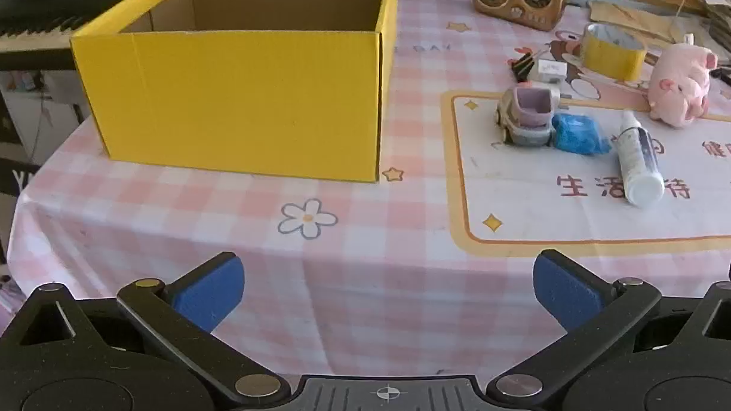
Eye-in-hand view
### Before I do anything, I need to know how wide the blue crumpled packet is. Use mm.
36 millimeters

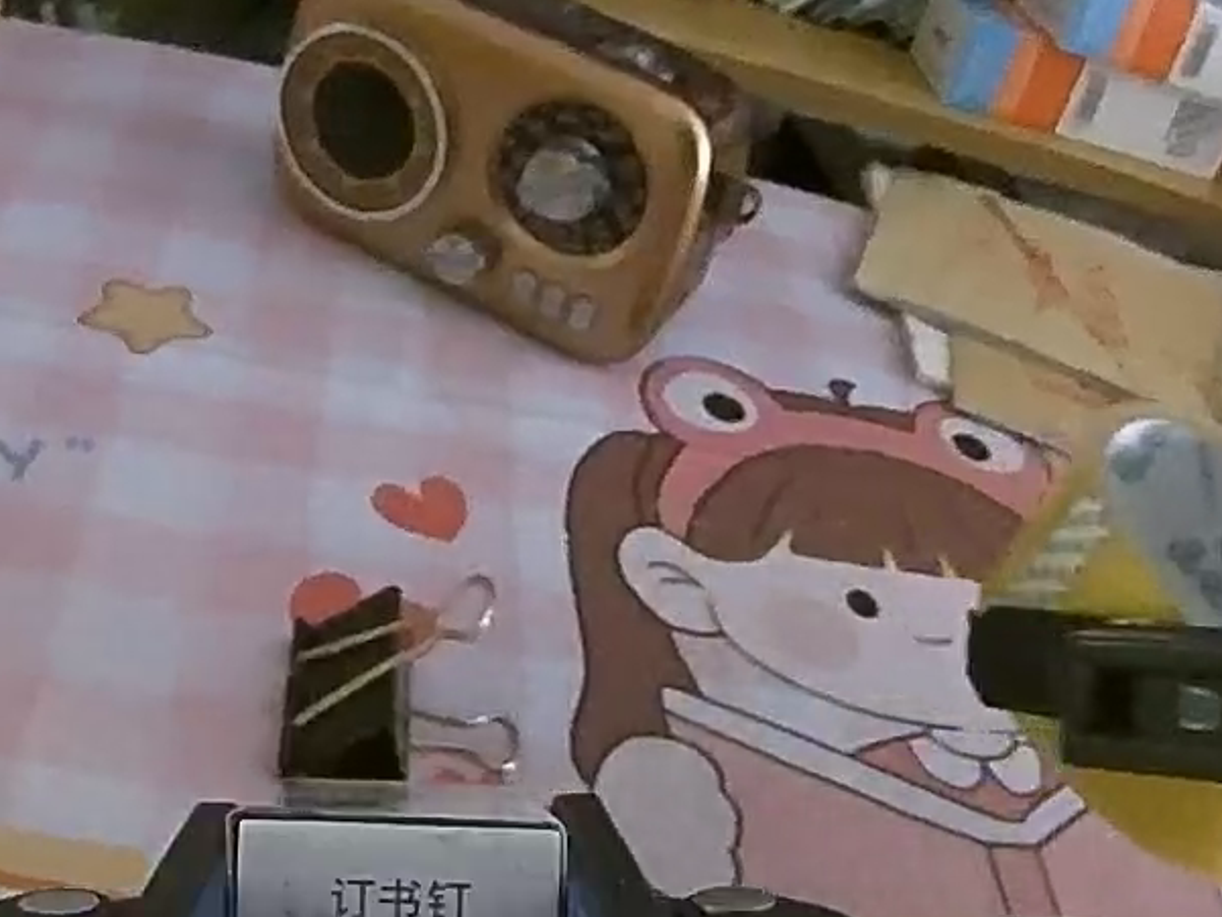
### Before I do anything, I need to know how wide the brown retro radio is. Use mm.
90 millimeters

